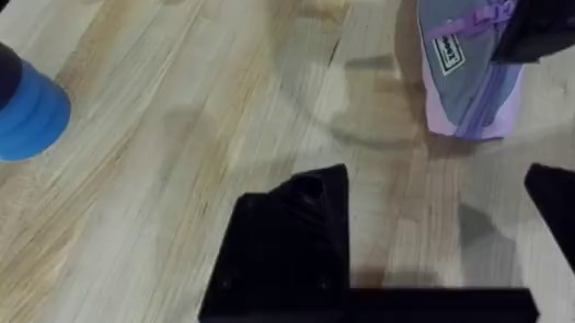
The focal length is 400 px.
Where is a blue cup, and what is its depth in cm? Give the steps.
Location: (35, 112)
Endpoints: (35, 68), (35, 154)
Span in the image = 154 - 68 = 86 px
Physical span ≈ 6.9 cm
Distance = focal length × physical span / span in the image = 400 × 6.9 / 86 = 32.1 cm
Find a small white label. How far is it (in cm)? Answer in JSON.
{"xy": [449, 50], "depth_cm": 30.6}
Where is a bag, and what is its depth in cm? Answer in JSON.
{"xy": [473, 84], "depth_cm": 28.7}
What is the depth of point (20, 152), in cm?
31.6
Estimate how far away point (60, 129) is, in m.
0.330
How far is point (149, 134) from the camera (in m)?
0.334
